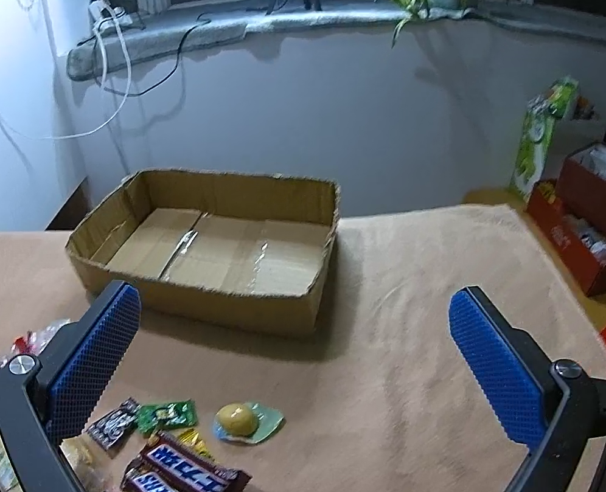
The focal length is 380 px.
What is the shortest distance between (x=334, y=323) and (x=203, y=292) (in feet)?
0.399

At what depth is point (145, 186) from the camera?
1.485 ft

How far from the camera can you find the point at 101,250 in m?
0.389

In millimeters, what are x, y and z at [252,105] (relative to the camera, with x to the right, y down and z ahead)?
(-106, -293, 744)

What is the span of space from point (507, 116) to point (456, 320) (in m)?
0.857

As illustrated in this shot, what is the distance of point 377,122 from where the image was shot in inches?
30.47

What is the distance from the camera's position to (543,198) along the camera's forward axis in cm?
72.9

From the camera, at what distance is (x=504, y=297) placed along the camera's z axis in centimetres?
33.5

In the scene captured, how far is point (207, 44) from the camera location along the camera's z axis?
65.6 centimetres

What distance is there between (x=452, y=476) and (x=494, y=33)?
807 millimetres

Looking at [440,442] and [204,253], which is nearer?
[440,442]

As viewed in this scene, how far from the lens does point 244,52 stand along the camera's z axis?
67.1 centimetres

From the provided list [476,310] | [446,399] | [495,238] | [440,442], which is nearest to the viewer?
[476,310]

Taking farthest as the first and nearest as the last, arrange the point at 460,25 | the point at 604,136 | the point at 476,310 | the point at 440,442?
1. the point at 604,136
2. the point at 460,25
3. the point at 440,442
4. the point at 476,310

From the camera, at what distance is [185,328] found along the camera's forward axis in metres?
0.336

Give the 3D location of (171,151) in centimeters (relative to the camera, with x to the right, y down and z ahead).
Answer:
(-30.3, -21.1, 80.7)

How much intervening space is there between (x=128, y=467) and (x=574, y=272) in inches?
31.61

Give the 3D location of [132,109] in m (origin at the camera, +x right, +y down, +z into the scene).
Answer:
(-0.383, -0.295, 0.737)

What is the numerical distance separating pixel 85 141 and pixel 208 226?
1.899 feet

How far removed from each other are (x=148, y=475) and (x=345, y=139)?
73.7 centimetres

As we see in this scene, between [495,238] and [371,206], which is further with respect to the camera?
[371,206]

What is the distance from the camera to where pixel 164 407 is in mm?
266

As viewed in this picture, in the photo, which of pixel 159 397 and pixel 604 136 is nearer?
pixel 159 397
